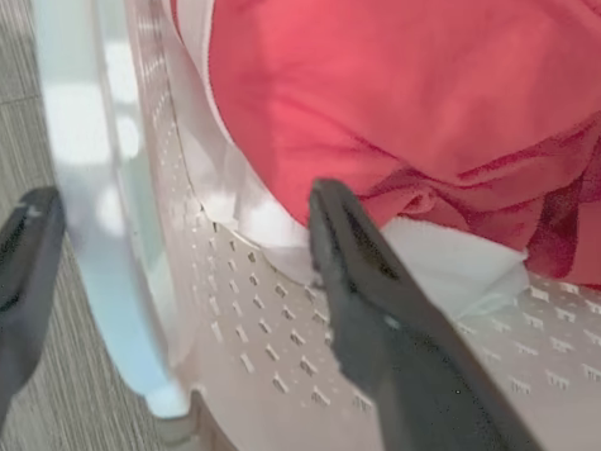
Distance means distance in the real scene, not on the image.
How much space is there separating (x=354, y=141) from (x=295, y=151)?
0.022 metres

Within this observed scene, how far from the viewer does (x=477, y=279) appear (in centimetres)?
24.4

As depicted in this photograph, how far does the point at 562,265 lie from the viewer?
0.246 meters

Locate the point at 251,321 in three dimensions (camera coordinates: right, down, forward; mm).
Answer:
(-16, 30, 204)

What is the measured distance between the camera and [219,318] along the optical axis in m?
0.190

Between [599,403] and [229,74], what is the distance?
14.5 cm

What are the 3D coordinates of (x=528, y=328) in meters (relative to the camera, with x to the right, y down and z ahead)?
(0.076, 0.034, 0.233)

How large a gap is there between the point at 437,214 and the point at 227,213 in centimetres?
7.8

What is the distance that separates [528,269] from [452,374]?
7.54 inches

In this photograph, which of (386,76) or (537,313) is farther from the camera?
(537,313)

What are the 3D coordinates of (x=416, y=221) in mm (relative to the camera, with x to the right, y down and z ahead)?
(42, -2, 240)

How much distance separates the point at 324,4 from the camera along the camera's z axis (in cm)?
20.3

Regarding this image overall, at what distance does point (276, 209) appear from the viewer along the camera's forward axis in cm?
22.5

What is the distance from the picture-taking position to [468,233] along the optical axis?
0.246 meters

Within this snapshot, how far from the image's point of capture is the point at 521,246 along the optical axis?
25.3 centimetres

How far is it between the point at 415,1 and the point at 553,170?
8.8 cm

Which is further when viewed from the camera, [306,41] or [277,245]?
[277,245]

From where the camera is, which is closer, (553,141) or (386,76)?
(386,76)

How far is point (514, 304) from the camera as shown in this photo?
244 mm

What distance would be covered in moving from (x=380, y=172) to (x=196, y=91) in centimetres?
7.6

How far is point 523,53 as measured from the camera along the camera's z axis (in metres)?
0.220
